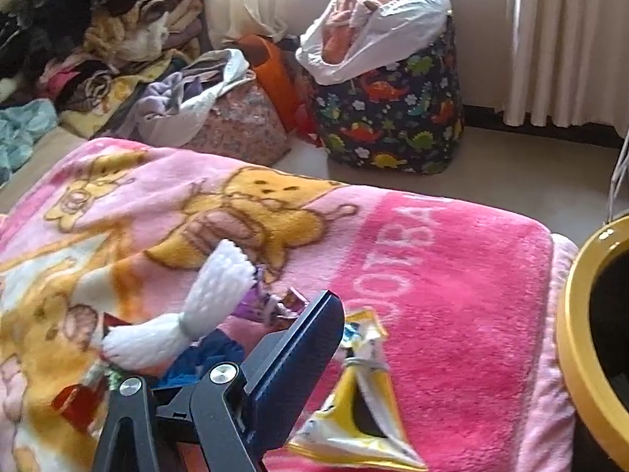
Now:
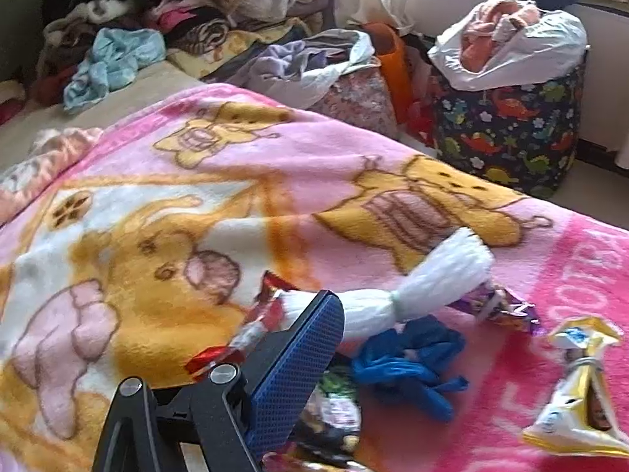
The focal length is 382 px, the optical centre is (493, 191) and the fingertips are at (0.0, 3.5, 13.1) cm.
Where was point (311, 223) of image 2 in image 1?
[142, 259]
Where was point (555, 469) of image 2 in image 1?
out of view
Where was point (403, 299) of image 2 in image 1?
[185, 319]
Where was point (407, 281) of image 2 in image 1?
[186, 302]
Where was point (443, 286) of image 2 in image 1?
[206, 301]
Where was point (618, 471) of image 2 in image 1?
out of view
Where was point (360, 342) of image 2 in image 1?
[168, 363]
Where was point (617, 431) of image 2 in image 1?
[395, 438]
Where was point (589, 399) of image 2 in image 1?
[356, 403]
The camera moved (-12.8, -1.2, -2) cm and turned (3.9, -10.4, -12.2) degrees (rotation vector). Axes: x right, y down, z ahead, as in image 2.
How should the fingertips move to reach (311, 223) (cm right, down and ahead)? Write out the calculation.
Match in image 1: (142, 259)
Lens distortion: too large to triangulate
Depth ≈ 31.1 cm
Right of the camera ≈ -16.2 cm
Down from the camera ≈ 2.8 cm
From the fingertips = (right, down, depth) - fingertips = (-16.2, 2.8, 31.1) - (0.0, 3.5, 13.1) = (-16.2, -0.7, 18.0) cm
Between the fingers? no
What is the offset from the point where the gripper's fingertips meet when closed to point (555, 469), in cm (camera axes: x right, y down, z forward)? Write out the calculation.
Match in image 1: out of view, so can't triangulate
Depth ≈ 17.7 cm
Right of the camera ≈ 3.6 cm
Down from the camera ≈ 16.3 cm
From the fingertips = (right, down, depth) - fingertips = (3.6, 16.3, 17.7) - (0.0, 3.5, 13.1) = (3.6, 12.8, 4.6) cm
Between the fingers? no
